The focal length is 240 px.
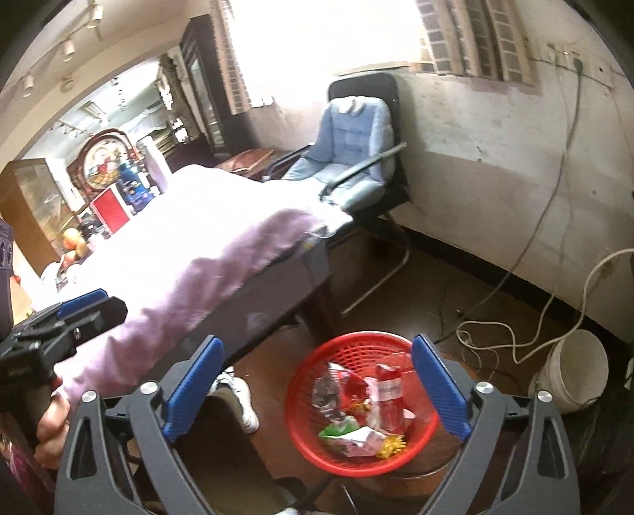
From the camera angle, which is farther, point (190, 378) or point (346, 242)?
point (346, 242)

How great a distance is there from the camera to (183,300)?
0.708 ft

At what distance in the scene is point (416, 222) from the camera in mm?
1102

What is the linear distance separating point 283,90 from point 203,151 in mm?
994

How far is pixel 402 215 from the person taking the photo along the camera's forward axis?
45.11 inches

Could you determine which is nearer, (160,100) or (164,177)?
(164,177)

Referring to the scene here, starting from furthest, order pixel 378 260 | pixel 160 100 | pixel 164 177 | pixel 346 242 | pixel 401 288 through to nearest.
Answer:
pixel 160 100, pixel 346 242, pixel 378 260, pixel 401 288, pixel 164 177

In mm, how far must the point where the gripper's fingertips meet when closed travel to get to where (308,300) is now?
206

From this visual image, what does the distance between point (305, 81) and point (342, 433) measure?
1.40 metres

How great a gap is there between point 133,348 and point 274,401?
2.640 feet

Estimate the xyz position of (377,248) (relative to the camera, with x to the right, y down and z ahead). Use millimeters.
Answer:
(318, -119, 1307)

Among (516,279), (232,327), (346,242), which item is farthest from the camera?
(346,242)

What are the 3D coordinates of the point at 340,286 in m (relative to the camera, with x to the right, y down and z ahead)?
(0.108, 0.079, 1.189)

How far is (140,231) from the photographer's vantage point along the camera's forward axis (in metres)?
0.44

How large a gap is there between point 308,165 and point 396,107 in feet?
1.74

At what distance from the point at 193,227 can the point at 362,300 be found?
0.90 m

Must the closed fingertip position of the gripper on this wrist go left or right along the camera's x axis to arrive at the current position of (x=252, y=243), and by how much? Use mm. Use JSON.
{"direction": "left", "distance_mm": 69}

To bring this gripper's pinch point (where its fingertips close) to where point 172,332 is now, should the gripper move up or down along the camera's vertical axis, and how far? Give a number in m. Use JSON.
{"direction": "down", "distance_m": 0.027}

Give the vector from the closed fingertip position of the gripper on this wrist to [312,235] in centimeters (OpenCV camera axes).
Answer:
(-0.8, -7.3, 13.0)

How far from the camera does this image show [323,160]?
3.553 ft

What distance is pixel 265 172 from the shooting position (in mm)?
1055

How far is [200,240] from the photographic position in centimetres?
25.6

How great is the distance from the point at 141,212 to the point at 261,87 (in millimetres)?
1054

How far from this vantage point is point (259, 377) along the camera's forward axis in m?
0.95

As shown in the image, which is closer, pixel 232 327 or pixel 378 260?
pixel 232 327

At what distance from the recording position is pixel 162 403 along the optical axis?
0.198ft

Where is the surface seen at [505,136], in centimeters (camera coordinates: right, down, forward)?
(59.5, -42.8, 51.6)
